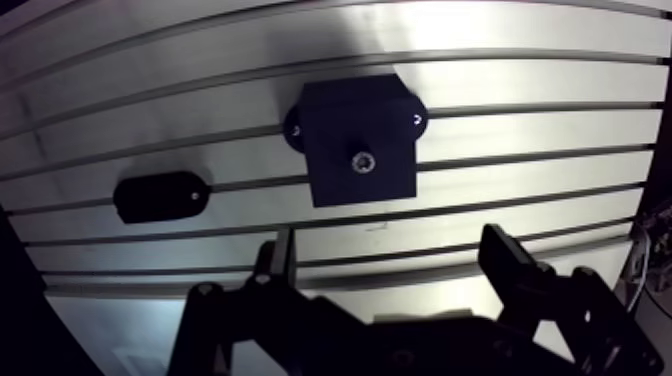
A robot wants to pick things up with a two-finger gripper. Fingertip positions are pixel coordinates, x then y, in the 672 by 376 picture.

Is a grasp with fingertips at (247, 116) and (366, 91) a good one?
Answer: No

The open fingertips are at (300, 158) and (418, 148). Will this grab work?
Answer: Yes

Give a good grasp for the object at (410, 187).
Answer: [[296, 150], [420, 136]]

